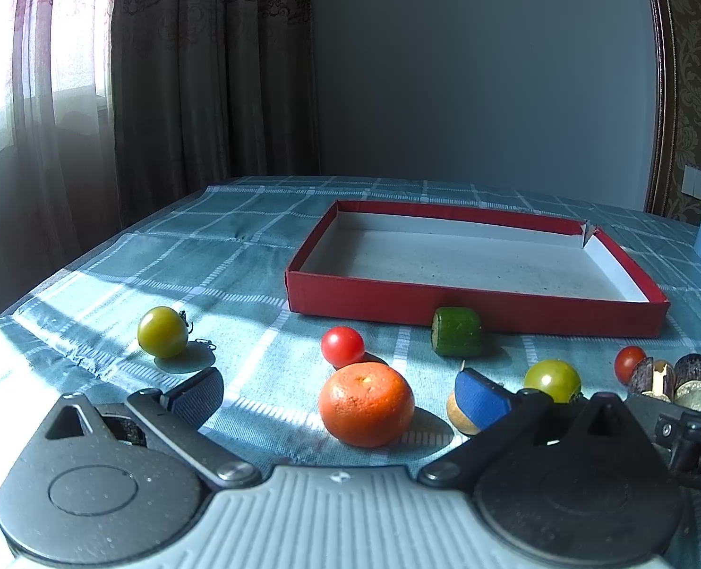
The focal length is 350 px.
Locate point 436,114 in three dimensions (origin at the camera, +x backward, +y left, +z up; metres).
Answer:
(-1.115, -0.307, 0.598)

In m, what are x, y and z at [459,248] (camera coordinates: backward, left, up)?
(-0.364, -0.116, 0.038)

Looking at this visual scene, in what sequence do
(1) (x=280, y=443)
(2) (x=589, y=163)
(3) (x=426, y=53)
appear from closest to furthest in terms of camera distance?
(1) (x=280, y=443), (2) (x=589, y=163), (3) (x=426, y=53)

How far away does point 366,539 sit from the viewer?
0.041 metres

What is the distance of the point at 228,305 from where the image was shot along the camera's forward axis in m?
0.274

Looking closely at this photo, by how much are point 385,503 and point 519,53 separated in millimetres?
1287

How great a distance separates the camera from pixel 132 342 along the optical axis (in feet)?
0.736

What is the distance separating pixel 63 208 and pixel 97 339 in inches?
23.37

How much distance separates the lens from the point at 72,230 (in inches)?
23.82

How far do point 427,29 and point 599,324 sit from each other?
119.8cm

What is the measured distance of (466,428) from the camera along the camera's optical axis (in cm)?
15.9

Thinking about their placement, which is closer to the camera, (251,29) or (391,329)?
(391,329)

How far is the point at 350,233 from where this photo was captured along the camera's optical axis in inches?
15.69

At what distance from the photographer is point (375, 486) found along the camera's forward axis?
0.054m

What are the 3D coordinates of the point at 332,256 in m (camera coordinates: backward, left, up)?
(-0.344, 0.018, 0.028)

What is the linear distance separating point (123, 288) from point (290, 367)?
0.208m

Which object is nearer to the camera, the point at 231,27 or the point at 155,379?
the point at 155,379

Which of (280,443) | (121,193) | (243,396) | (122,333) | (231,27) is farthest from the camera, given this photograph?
(231,27)

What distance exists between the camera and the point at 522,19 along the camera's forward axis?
2.694ft

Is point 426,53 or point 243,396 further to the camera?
point 426,53

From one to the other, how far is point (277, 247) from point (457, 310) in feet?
0.724

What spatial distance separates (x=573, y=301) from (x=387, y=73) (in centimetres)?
119.0

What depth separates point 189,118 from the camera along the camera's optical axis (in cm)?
77.2
